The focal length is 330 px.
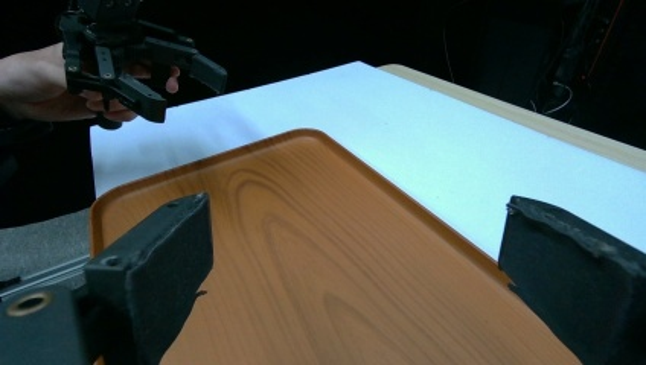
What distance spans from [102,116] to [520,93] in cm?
145.6

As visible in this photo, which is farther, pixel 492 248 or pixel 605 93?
pixel 605 93

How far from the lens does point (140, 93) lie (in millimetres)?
259

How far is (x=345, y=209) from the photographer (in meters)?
0.32

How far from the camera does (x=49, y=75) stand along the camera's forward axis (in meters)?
0.30

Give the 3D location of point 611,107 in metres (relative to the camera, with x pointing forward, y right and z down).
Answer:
(1.381, 1.220, -0.322)

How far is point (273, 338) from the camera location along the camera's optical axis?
21.9 centimetres

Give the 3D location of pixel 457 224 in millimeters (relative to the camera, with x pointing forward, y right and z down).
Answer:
(294, 121, 36)

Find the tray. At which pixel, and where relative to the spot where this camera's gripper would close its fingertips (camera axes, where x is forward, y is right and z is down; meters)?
[305, 251], offset (0.164, -0.023, 0.049)

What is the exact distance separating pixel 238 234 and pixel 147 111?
12.7 cm

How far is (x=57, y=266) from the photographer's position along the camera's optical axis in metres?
1.13

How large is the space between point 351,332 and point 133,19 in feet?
1.10

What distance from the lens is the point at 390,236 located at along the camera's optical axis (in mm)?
284

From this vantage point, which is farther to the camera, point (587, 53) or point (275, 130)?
point (587, 53)

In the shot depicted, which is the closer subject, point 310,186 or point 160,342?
point 160,342

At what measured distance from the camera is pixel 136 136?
468 millimetres

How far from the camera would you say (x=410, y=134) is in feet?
1.40

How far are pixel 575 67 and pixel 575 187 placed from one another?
1530 mm
